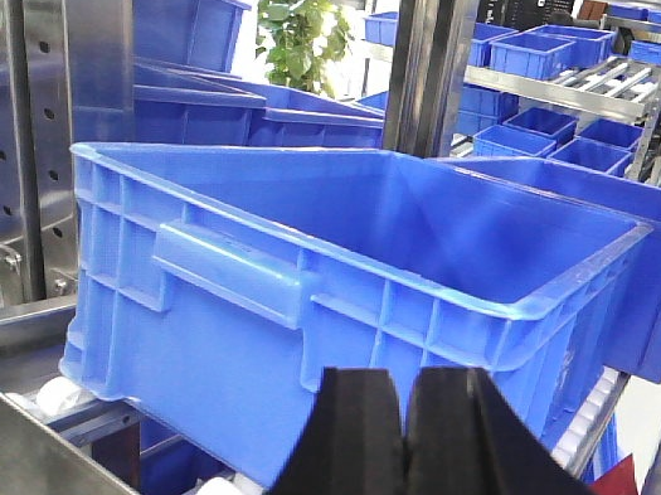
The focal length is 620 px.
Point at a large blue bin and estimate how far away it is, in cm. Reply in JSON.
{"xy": [244, 271], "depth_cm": 33.0}
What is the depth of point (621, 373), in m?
0.708
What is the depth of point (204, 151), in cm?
50.1
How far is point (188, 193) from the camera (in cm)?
35.8
